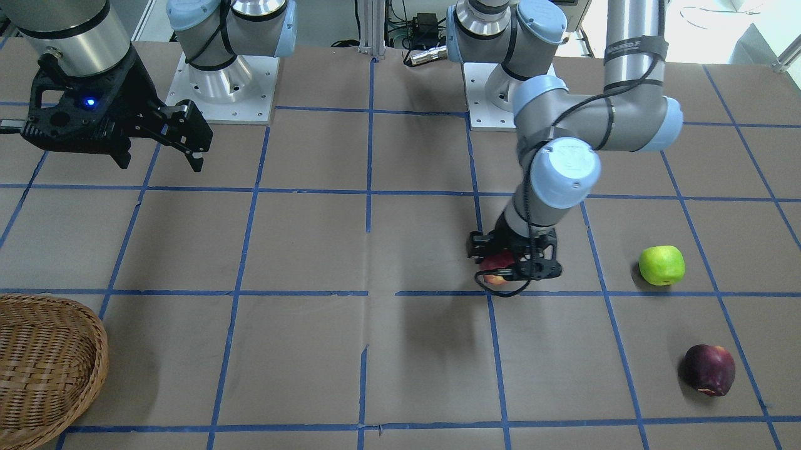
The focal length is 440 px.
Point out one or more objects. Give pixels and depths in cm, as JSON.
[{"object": "green apple", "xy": [658, 265], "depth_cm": 84.0}, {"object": "silver cylindrical connector", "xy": [434, 54], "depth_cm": 117.7}, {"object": "woven wicker basket", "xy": [54, 352], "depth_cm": 75.3}, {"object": "black power adapter", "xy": [425, 25], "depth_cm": 222.9}, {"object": "dark red apple", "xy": [709, 369], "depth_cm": 74.7}, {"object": "aluminium frame post", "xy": [372, 12], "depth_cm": 108.7}]
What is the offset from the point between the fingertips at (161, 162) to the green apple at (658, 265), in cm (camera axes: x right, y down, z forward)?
80.2, 15.5, 28.2
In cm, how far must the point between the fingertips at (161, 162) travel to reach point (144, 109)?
11.0
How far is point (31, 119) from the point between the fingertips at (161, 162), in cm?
18.1
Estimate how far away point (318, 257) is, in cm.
88.3
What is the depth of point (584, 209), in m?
0.975
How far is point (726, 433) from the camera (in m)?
0.759
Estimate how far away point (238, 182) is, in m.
0.965
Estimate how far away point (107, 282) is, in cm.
83.5
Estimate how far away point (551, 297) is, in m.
0.866
